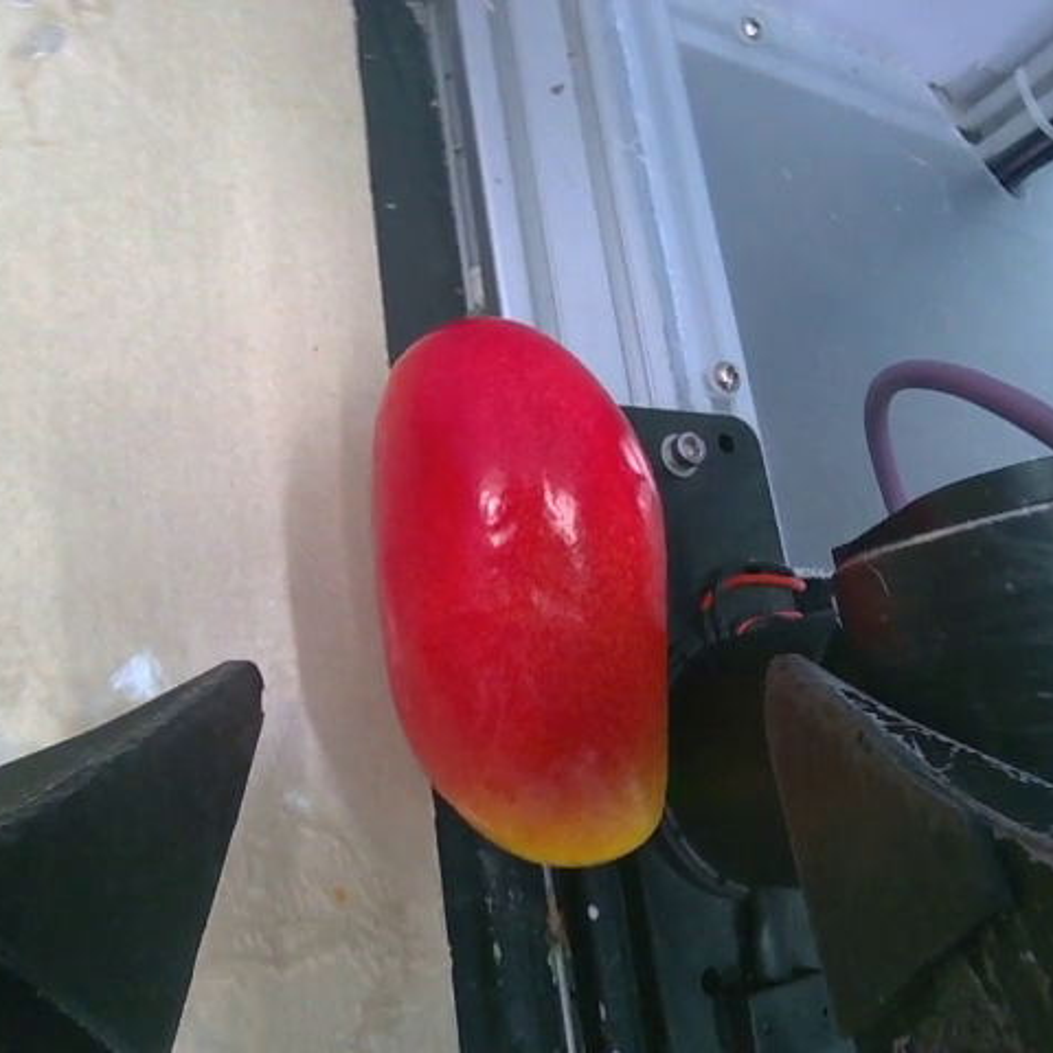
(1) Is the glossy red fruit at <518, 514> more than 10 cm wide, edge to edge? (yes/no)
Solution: No.
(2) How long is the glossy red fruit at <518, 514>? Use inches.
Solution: 4.3 in.
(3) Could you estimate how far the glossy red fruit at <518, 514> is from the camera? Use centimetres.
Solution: 15.9 cm.
